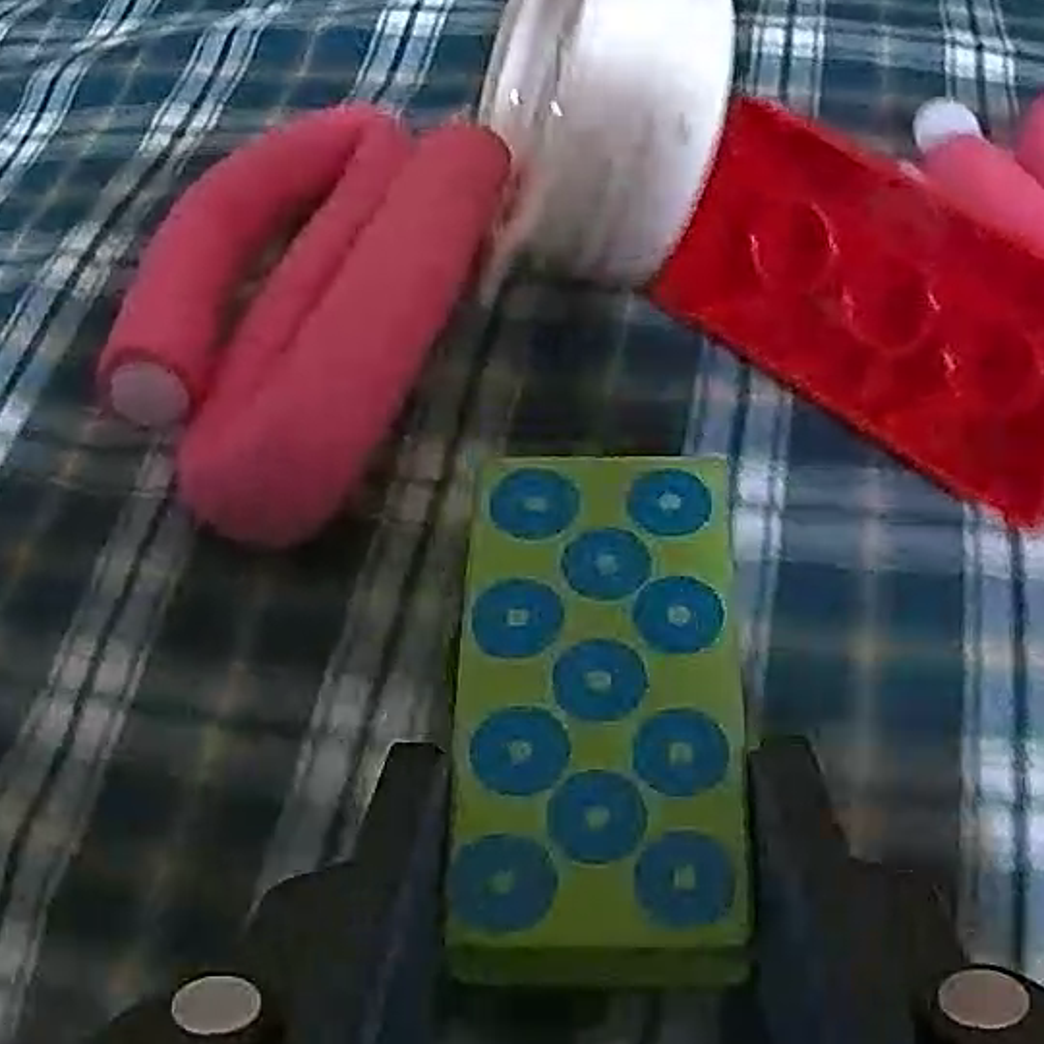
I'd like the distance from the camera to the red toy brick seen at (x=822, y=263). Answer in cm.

15.2

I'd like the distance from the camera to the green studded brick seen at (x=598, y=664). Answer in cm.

12.7

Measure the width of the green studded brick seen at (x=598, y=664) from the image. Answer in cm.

3.0

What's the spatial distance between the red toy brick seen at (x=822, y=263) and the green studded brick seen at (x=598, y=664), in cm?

6.1

